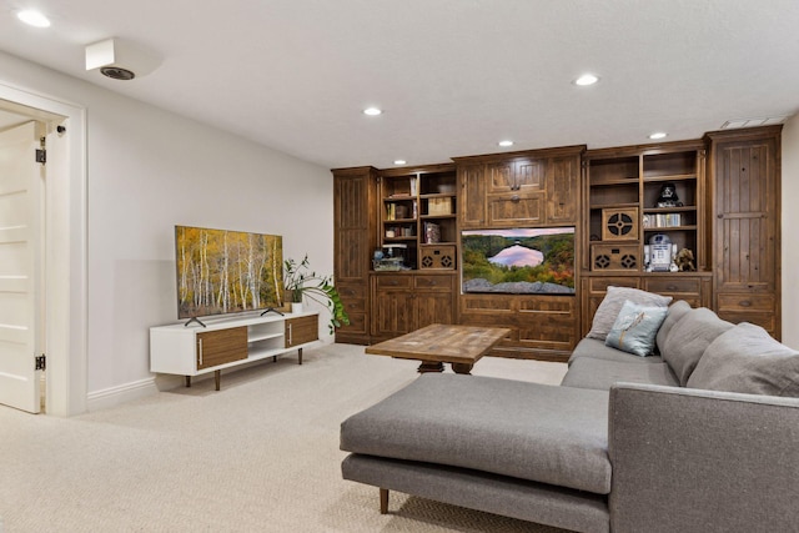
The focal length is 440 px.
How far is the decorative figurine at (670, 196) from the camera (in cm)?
497.3
